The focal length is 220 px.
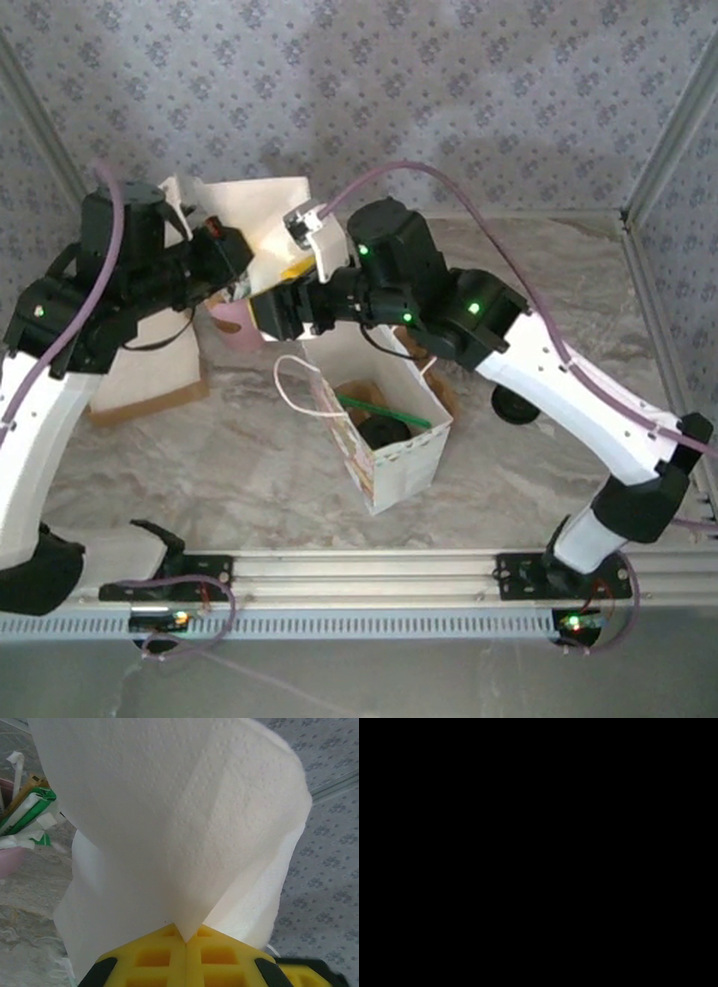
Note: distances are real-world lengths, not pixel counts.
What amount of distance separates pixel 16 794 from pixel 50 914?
23.6cm

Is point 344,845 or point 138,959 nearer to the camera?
point 138,959

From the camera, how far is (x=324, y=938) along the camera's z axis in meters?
0.692

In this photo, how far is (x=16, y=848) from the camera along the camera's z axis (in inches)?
11.32

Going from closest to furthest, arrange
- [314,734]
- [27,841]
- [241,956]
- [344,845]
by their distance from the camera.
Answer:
[241,956], [27,841], [314,734], [344,845]

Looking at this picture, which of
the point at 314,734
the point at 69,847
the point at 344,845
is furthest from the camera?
the point at 344,845

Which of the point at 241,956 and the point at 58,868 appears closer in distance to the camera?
the point at 241,956

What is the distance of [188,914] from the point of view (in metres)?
0.081

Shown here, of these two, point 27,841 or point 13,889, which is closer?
point 27,841

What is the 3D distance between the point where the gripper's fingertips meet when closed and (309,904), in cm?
79.8

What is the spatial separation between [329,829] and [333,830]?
0.012 m

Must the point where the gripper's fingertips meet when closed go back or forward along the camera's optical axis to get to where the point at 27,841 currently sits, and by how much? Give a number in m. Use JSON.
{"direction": "forward", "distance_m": 0.152}

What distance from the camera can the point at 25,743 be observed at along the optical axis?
1.580ft

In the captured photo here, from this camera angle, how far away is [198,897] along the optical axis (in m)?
0.079

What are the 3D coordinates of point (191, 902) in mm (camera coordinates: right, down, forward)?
(3, 18, 80)

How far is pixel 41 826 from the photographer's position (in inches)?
10.08

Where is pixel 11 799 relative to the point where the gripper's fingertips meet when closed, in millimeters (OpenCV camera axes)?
(-235, -108, 206)

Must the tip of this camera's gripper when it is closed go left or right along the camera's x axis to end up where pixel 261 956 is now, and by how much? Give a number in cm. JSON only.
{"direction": "right", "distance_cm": 2.2}

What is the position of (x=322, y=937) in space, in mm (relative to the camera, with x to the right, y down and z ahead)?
(449, 270, 695)

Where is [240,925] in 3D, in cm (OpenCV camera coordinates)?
(3.0, 3.8, 11.5)

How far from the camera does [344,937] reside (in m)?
0.653

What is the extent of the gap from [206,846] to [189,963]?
1.37 inches

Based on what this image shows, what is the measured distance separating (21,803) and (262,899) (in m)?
0.301

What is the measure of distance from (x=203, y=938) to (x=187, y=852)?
30 mm

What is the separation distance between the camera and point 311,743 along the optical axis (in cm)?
59.2

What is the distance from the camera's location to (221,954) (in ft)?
0.231
